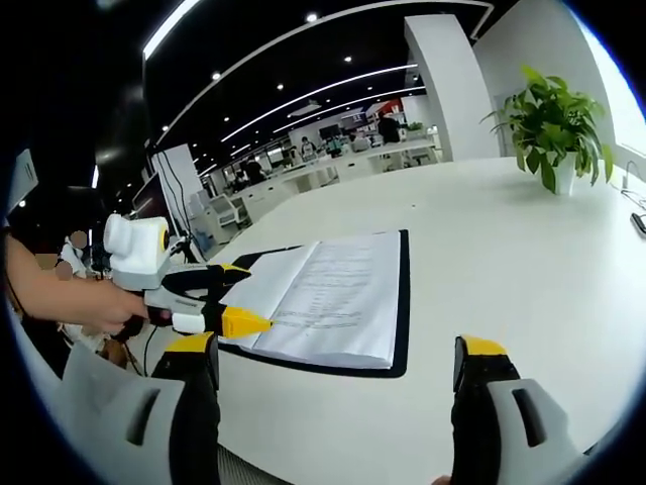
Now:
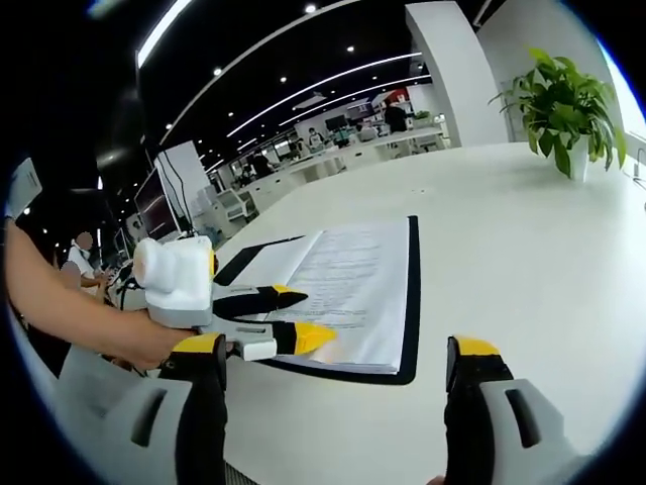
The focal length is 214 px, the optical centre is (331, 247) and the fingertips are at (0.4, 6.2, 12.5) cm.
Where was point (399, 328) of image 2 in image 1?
[391, 327]
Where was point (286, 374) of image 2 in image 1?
[283, 370]
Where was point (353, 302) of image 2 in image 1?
[350, 307]
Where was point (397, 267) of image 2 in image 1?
[389, 276]
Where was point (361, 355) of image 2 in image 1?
[356, 351]
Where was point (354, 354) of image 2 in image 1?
[349, 350]
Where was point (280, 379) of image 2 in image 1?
[277, 375]
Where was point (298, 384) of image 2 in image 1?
[295, 379]
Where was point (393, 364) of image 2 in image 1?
[386, 359]
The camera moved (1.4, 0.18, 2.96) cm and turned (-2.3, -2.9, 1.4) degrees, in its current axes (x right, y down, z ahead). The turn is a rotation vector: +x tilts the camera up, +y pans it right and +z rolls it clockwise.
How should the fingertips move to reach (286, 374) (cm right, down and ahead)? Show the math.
Match in image 1: (283, 370)
Lens distortion: too large to triangulate
Depth by eye ≈ 19.4 cm
Right of the camera ≈ -4.8 cm
Down from the camera ≈ 13.5 cm
From the fingertips = (right, down, depth) − fingertips = (-4.8, 13.5, 19.4) − (0.4, 6.2, 12.5) = (-5.2, 7.3, 6.9) cm
Between the fingers? no
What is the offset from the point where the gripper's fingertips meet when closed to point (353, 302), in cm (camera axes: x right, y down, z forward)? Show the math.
Match in image 1: (350, 307)
Lens distortion: small
Corrected for the turn = (350, 307) rotated by (2.3, 2.9, -1.4) degrees = (362, 298)
Disparity in x = 362 − 353 = 9 px, too small to triangulate
Depth by eye ≈ 24.2 cm
Right of the camera ≈ 2.6 cm
Down from the camera ≈ 6.4 cm
From the fingertips = (right, down, depth) − fingertips = (2.6, 6.4, 24.2) − (0.4, 6.2, 12.5) = (2.2, 0.2, 11.7) cm
Between the fingers? no
